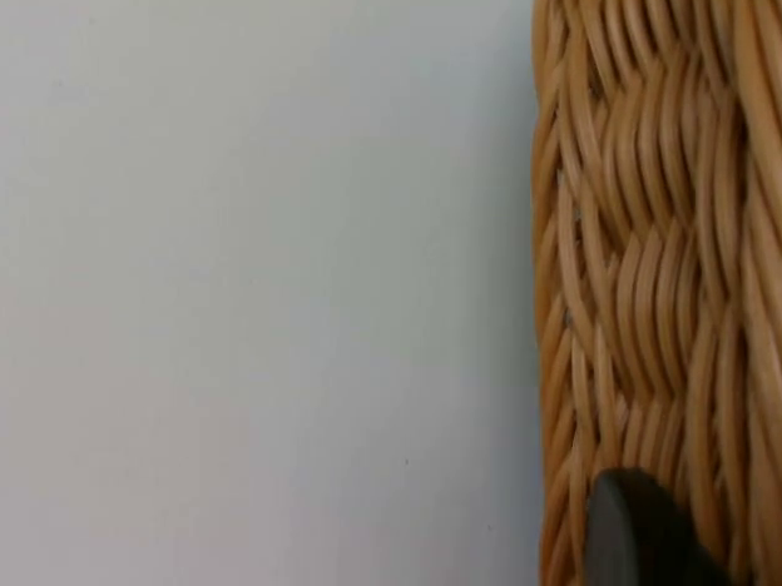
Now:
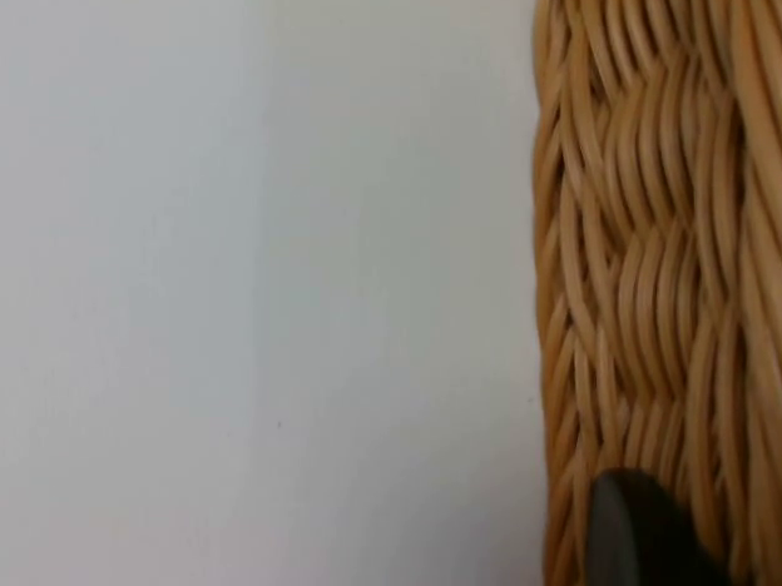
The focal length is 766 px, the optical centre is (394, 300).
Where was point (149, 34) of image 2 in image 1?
[178, 46]
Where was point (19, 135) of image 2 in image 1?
[103, 99]
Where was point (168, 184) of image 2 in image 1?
[185, 135]
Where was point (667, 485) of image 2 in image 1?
on the gripper
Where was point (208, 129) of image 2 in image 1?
[210, 104]
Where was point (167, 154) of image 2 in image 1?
[185, 117]
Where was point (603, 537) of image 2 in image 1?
on the gripper
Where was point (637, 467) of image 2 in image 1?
on the gripper
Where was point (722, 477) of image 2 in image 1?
on the gripper
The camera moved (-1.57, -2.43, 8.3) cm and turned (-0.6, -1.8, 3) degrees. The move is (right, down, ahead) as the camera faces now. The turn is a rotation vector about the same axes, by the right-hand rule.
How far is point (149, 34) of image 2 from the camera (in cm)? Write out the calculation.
Match in image 1: (178, 46)
Lens distortion: small
Corrected for the turn = (178, 46) rotated by (0.6, 1.8, -3) degrees = (190, 50)
Parallax in x = 190 − 149 = 41 px
Pixels from centre = 190 − 394 = -204 px
Depth = (focal length × move right − pixels from centre × move ahead) ÷ parallax = (766 × (-1.57) − (-204) × 8.3) ÷ 41 = (-1202.62 − (-1693.2)) ÷ 41 = 490.58 ÷ 41 = 12.0 cm
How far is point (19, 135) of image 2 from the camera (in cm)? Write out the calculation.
Match in image 1: (103, 99)
Lens distortion: small
Corrected for the turn = (103, 99) rotated by (0.6, 1.8, -3) degrees = (119, 108)
Parallax in x = 119 − 19 = 100 px
Pixels from centre = 119 − 394 = -275 px
Depth = (focal length × move right − pixels from centre × move ahead) ÷ parallax = (766 × (-1.57) − (-275) × 8.3) ÷ 100 = (-1202.62 − (-2282.5)) ÷ 100 = 1079.88 ÷ 100 = 10.8 cm
